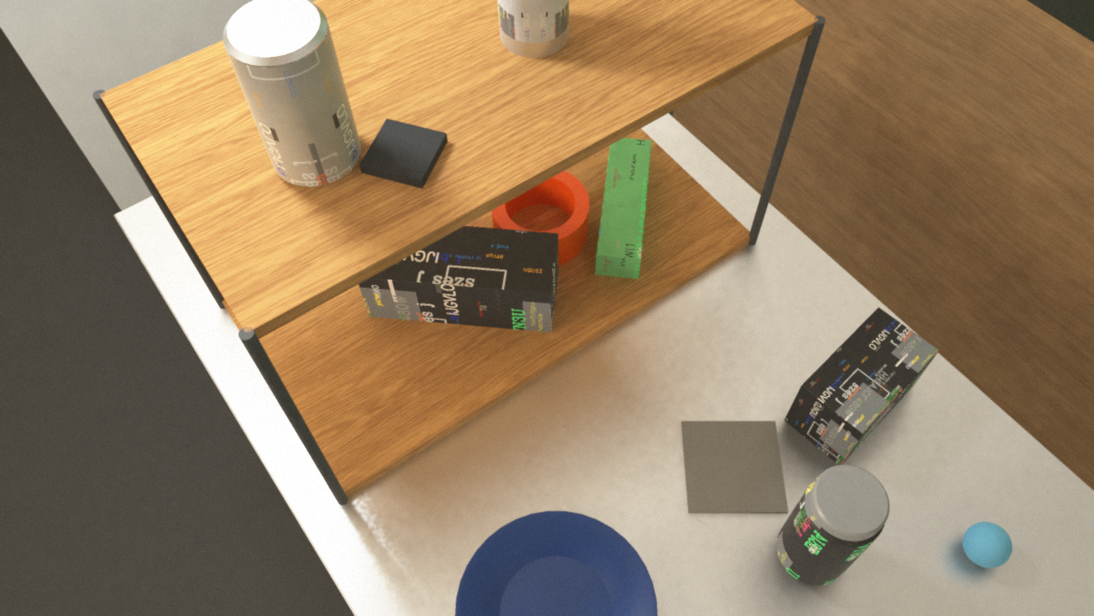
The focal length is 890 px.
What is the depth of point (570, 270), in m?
0.96
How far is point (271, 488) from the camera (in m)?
1.68
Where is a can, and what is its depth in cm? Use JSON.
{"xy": [294, 89], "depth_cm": 56.5}
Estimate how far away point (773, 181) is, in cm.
90.4
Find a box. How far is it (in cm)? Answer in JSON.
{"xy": [473, 281], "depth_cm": 87.0}
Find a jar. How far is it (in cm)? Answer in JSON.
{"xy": [832, 524], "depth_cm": 68.5}
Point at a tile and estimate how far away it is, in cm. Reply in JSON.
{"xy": [733, 467], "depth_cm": 85.0}
